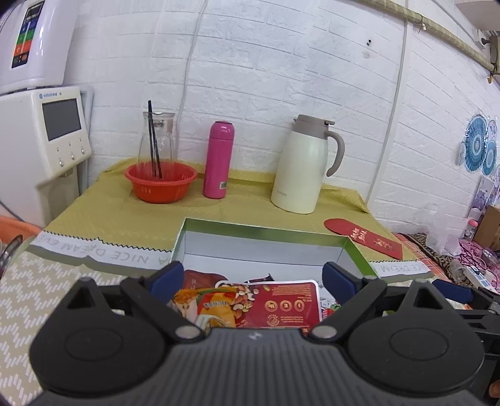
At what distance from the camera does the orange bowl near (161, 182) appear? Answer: 472 millimeters.
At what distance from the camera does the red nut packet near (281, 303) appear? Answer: 262 millimeters.
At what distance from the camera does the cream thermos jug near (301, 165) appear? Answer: 586 millimeters.
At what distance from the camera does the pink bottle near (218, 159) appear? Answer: 572 millimeters.
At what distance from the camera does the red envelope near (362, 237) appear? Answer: 552 millimeters.
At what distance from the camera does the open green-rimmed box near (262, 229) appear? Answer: 364 millimeters.
